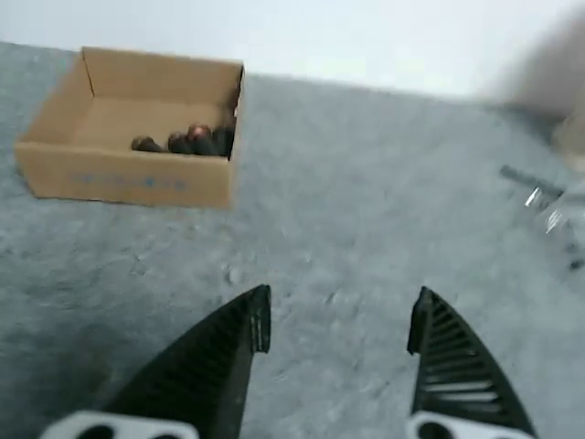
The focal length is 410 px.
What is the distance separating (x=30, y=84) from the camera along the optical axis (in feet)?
1.30

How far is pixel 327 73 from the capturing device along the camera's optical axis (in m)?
0.47

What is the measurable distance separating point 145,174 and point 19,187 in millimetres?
102

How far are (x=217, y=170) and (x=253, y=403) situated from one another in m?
0.16

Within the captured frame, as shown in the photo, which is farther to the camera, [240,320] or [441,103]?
[441,103]

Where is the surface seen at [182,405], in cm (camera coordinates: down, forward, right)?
(3.6, 8.0, -2.3)

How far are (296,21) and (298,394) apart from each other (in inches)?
14.77

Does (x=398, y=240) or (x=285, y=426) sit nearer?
(x=285, y=426)

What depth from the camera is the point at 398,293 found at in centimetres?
28.4

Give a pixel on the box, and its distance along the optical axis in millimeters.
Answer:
(129, 187), 307 millimeters

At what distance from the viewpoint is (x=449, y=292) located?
288mm

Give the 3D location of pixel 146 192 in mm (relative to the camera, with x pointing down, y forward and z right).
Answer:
(-21, 314, -119)

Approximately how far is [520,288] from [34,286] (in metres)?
0.33

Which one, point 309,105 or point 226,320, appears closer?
point 226,320

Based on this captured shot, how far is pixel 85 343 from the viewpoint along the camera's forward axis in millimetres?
242

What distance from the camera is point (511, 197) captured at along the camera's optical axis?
1.179 ft

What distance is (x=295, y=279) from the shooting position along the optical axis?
0.28 m

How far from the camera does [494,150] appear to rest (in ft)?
1.32
